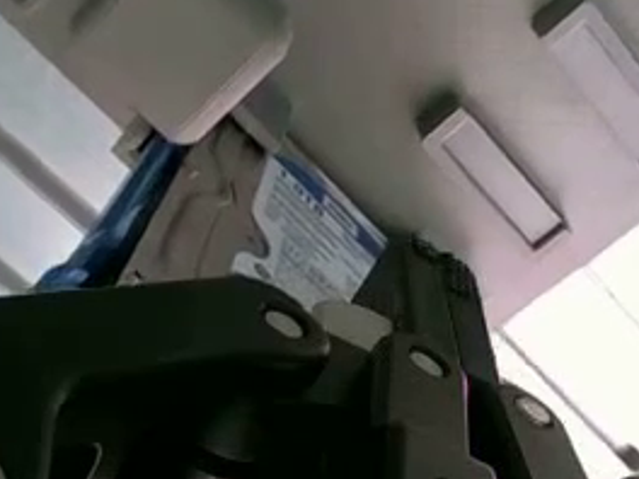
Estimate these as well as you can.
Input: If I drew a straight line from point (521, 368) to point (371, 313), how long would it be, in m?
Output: 0.227 m
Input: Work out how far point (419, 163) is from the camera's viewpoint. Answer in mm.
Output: 315 mm
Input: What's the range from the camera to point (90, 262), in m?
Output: 0.186 m
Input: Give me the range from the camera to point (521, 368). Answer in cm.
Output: 35.5 cm
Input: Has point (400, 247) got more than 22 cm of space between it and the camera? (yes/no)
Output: no
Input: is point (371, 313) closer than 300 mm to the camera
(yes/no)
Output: yes
